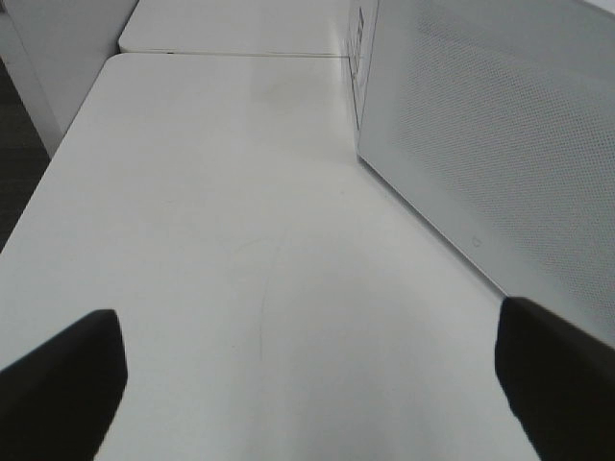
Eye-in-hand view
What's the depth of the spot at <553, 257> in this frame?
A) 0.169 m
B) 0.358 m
B
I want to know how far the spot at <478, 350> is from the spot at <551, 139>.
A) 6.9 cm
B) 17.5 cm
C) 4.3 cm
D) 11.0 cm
B
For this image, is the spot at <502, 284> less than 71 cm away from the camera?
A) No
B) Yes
B
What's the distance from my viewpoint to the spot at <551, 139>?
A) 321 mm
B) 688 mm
A
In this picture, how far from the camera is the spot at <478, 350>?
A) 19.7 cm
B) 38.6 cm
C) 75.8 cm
B
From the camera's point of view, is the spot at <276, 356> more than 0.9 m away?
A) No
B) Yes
A
